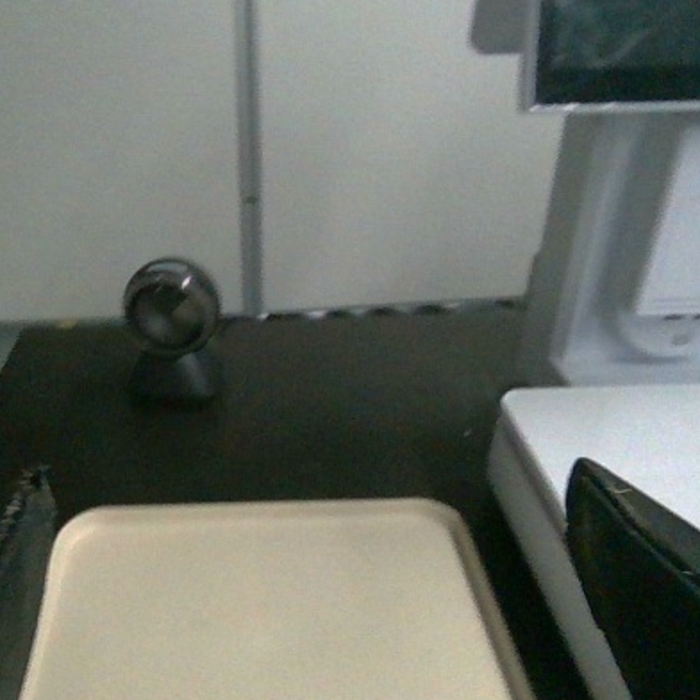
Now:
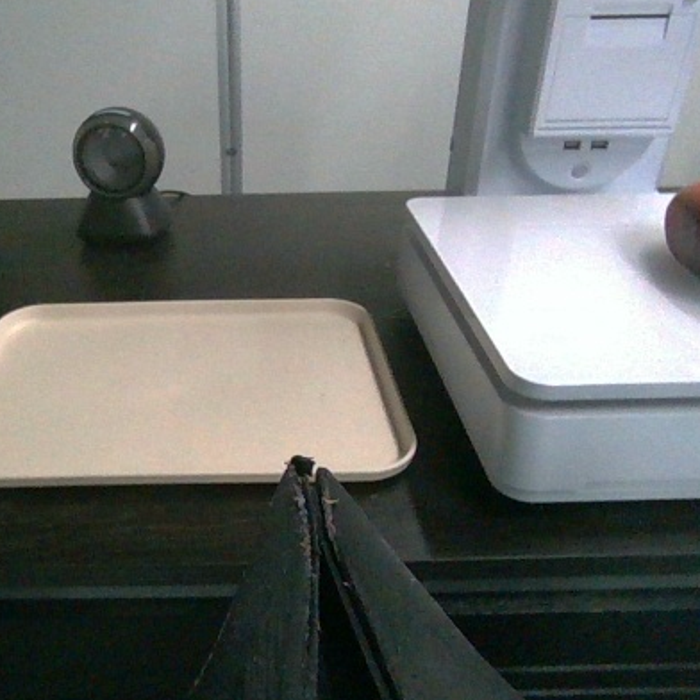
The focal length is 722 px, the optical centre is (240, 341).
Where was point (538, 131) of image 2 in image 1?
[643, 310]
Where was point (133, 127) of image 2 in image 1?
[186, 282]
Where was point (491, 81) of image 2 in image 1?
[587, 249]
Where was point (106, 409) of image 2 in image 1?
[193, 670]
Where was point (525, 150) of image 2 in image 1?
[622, 320]
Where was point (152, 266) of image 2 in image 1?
[213, 432]
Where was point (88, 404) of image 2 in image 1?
[172, 662]
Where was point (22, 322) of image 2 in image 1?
[87, 528]
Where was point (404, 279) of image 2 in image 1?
[501, 481]
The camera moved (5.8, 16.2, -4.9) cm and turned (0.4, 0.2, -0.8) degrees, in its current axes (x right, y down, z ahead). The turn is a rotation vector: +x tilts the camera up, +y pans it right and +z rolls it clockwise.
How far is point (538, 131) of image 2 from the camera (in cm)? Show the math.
Match in image 1: (643, 310)
Lens distortion: small
Without the rotation = (643, 310) rotated by (-0.4, -0.2, 0.8) degrees = (640, 321)
Parallax in y = 321 - 131 = 190 px
Pixels from centre = 321 - 341 = -20 px
Depth = (focal length * move down - pixels from centre * move ahead) / parallax = (722 * 16.2 - (-20) * (-4.9)) / 190 = (11696.4 - 98) / 190 = 11598.4 / 190 = 61.0 cm
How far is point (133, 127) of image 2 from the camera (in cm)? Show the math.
Match in image 1: (186, 282)
Lens distortion: small
Without the rotation = (186, 282) rotated by (-0.4, -0.2, 0.8) degrees = (184, 286)
Parallax in y = 286 - 127 = 159 px
Pixels from centre = 286 - 341 = -55 px
Depth = (focal length * move down - pixels from centre * move ahead) / parallax = (722 * 16.2 - (-55) * (-4.9)) / 159 = (11696.4 - 269.5) / 159 = 11426.9 / 159 = 71.9 cm
